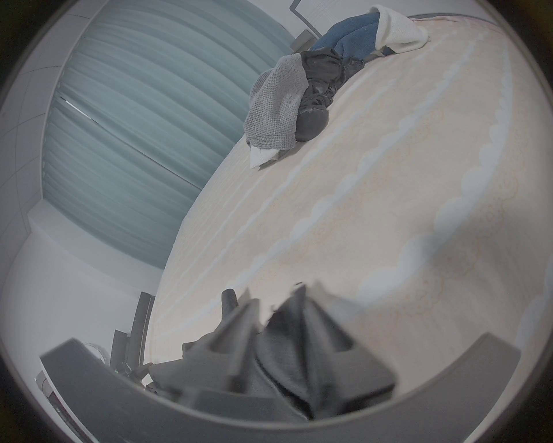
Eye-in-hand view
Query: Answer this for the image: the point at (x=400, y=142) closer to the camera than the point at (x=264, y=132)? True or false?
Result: true
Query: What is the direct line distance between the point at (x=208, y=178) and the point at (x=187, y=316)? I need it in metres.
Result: about 1.460 m
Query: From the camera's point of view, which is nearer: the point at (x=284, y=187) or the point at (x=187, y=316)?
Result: the point at (x=284, y=187)
